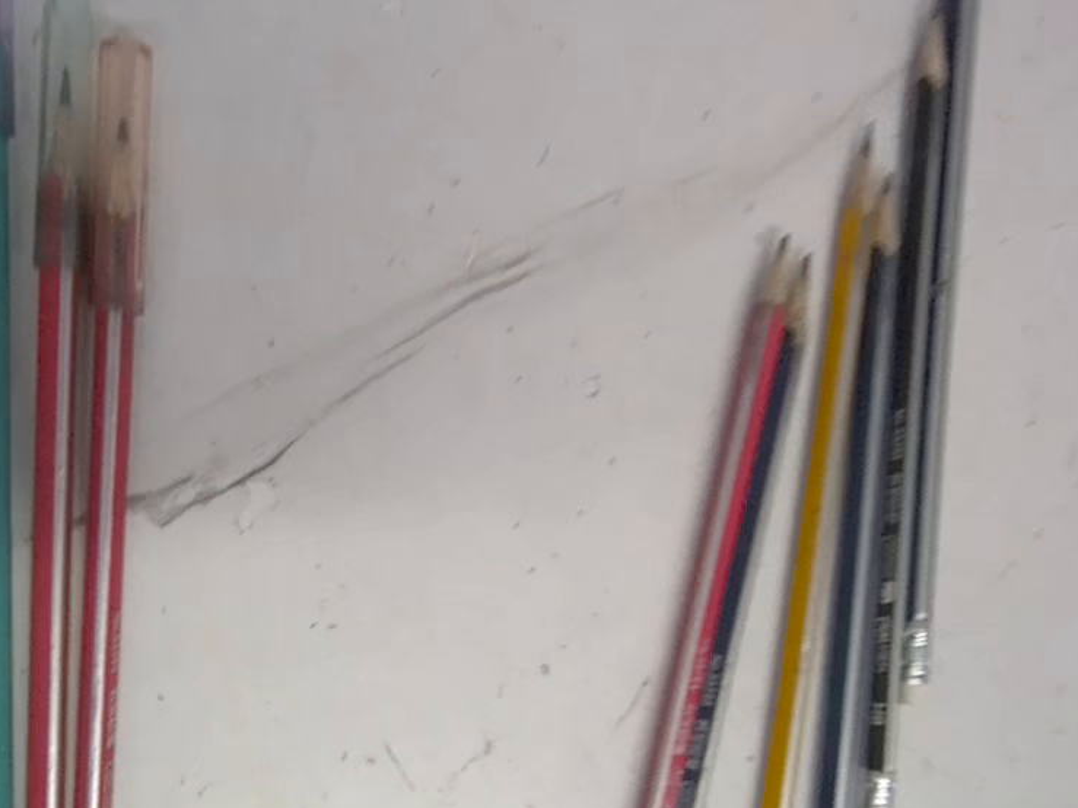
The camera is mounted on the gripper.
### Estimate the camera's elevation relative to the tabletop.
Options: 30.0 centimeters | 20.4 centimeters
20.4 centimeters

